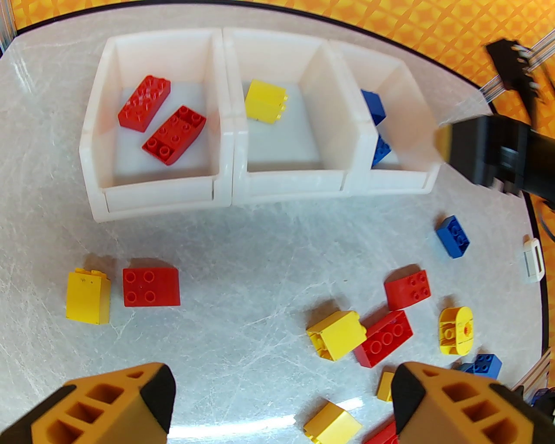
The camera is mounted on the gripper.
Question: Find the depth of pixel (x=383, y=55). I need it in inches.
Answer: 11.7

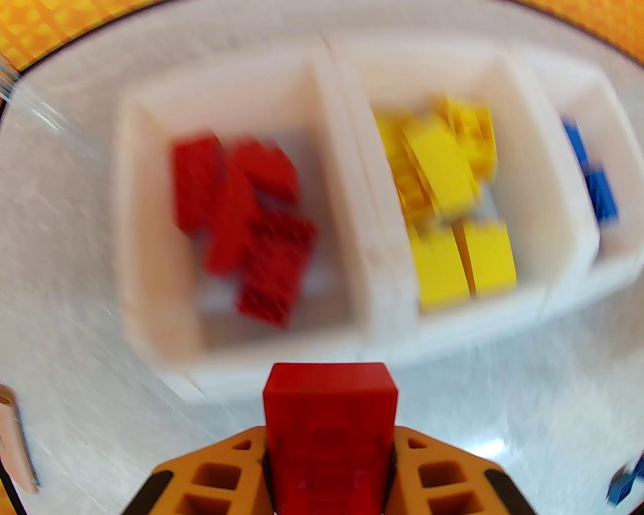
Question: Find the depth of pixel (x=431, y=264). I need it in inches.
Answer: 7.2

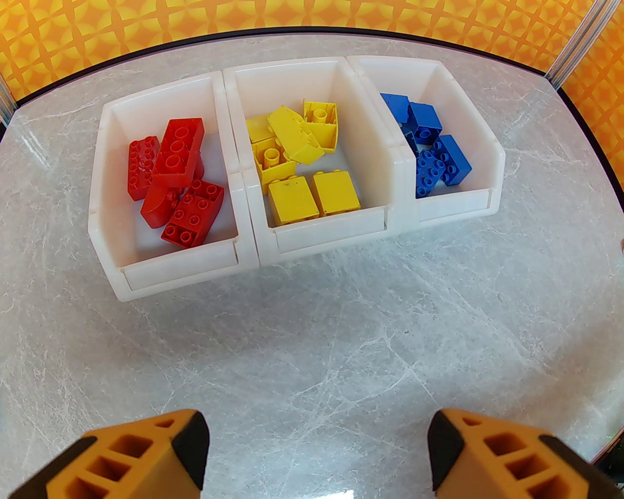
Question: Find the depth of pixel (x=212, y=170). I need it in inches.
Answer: 11.9

